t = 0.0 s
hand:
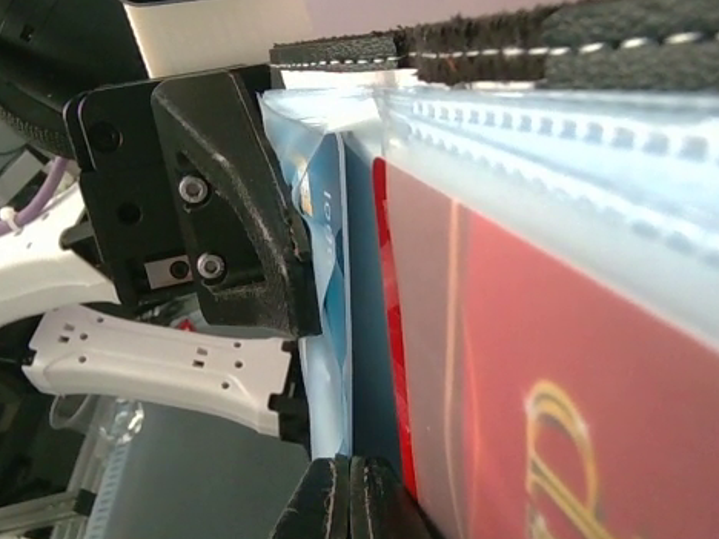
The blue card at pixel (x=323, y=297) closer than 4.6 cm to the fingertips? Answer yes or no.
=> yes
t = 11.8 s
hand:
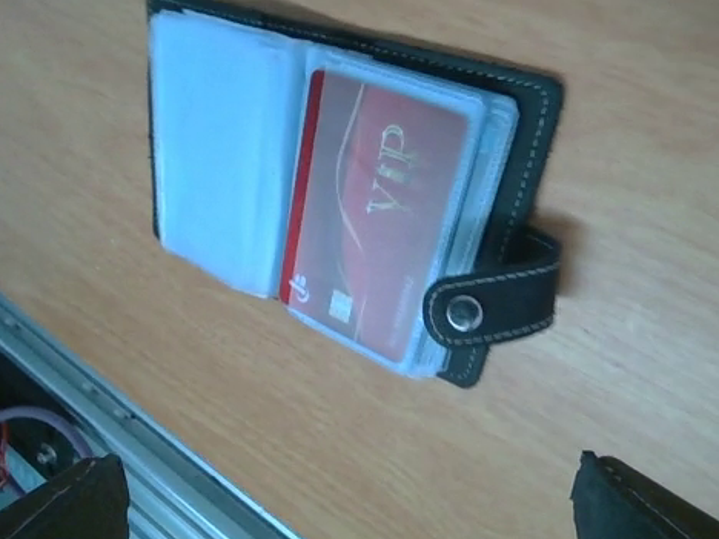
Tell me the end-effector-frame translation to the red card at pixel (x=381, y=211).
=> right 0.9 cm / up 0.8 cm / forward 10.7 cm
